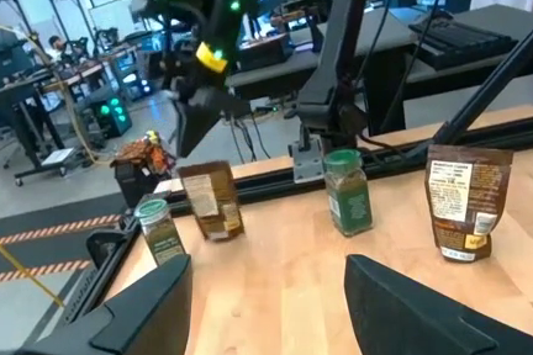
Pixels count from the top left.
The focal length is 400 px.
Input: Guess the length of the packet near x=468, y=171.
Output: close to 12.0 cm
